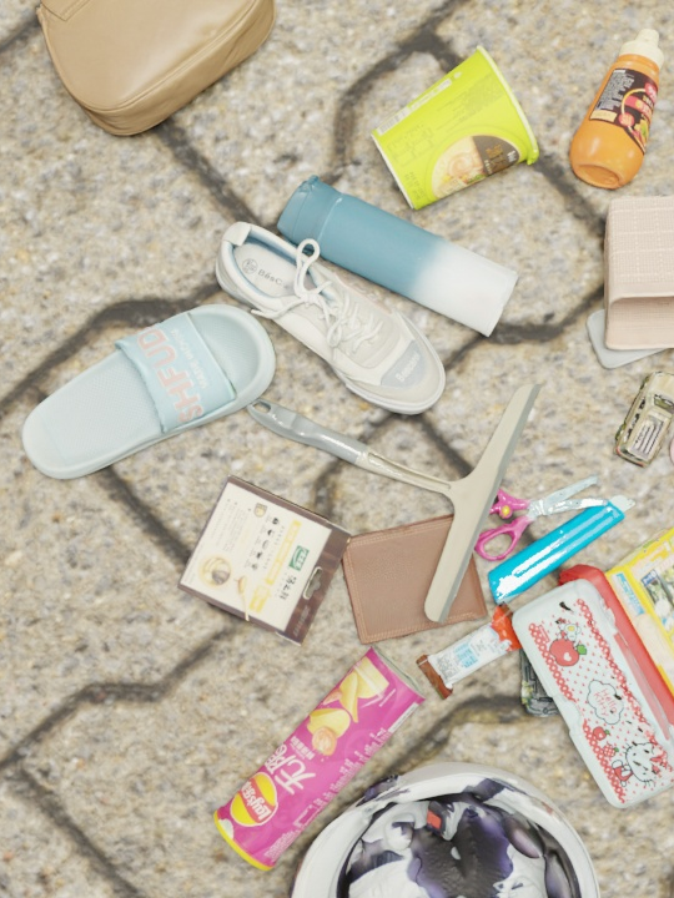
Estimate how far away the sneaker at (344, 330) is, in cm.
101.7
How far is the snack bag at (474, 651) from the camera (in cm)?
104.6
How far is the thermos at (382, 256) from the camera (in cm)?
104.0
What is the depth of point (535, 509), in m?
1.046
